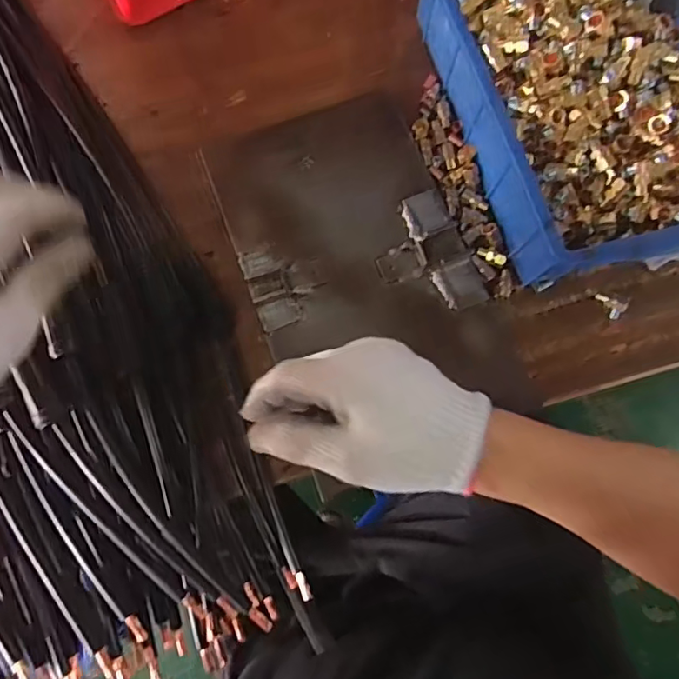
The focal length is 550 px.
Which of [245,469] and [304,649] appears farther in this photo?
[304,649]

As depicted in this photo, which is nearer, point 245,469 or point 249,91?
point 245,469

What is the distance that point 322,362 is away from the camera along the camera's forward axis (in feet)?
1.11

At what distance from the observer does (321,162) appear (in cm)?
44.7

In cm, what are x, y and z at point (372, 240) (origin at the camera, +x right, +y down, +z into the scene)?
(2.6, -8.2, 44.3)

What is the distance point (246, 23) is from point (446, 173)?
0.762ft

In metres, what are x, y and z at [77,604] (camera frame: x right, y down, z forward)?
(-0.182, 0.181, 0.392)

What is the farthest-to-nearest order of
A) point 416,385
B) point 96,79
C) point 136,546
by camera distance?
point 96,79 > point 136,546 > point 416,385

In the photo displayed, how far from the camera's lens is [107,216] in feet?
1.41

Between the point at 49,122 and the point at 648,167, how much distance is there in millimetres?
464

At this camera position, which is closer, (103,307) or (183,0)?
(103,307)

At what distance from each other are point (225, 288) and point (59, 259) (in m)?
0.16

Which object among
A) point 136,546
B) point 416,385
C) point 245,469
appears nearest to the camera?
point 416,385

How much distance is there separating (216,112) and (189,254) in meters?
0.14

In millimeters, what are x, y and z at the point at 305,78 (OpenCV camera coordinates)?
(-31, -236, 478)

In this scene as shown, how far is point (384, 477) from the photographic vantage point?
32.9 centimetres

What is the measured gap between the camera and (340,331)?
43.1cm

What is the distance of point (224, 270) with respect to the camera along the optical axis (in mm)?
455

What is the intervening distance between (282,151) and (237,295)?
0.13 metres

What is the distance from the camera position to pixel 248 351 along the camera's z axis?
0.44m

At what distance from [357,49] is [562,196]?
235mm

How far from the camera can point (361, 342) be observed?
338mm

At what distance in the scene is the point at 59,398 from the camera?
1.183 ft
